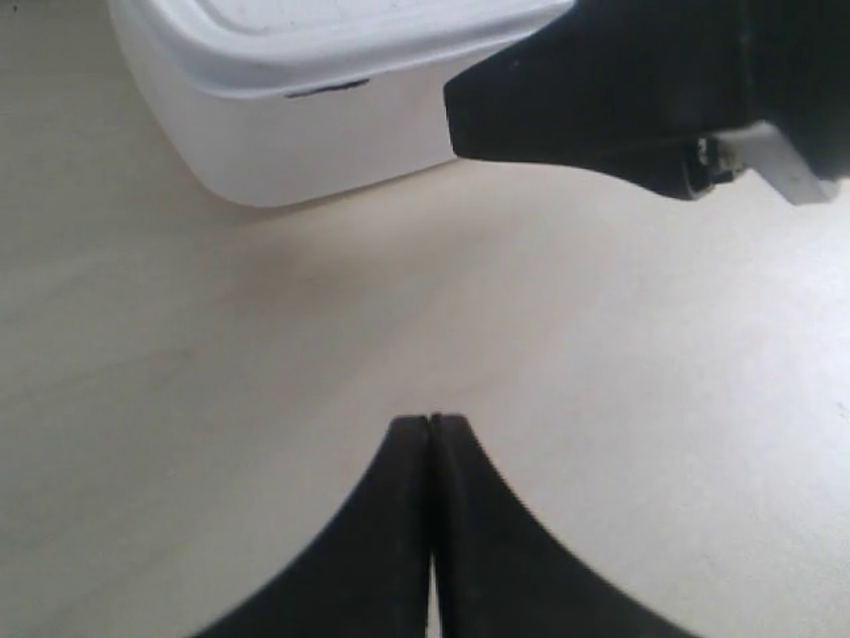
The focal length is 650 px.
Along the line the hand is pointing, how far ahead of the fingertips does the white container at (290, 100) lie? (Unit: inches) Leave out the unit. 2.5
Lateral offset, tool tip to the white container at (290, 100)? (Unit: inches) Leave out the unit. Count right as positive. -1.3
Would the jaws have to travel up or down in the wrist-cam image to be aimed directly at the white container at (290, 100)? up
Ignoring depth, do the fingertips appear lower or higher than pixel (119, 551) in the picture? higher
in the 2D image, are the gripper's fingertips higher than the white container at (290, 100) no
